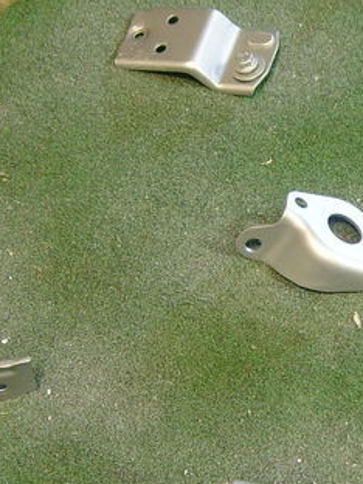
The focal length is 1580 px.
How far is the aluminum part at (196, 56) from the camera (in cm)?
118.1
